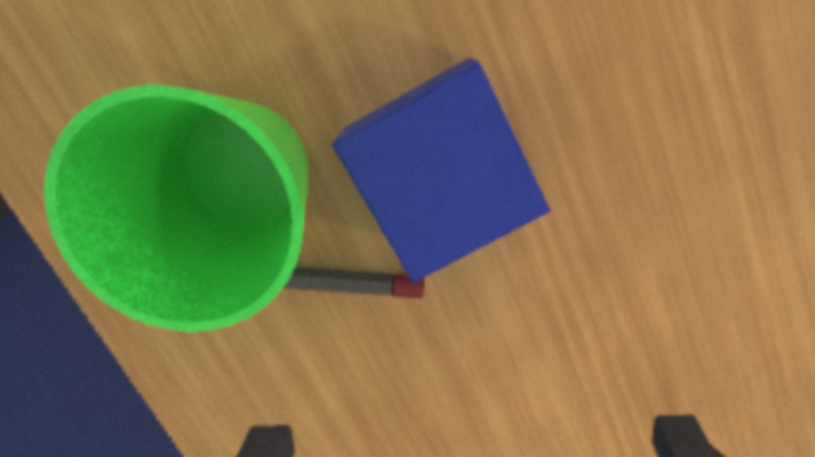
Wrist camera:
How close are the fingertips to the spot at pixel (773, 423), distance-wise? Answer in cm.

25.9 cm

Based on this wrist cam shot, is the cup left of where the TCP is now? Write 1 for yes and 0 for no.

1

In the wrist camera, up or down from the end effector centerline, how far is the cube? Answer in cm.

up by 2.2 cm

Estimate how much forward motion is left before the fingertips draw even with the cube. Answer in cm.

11.9 cm

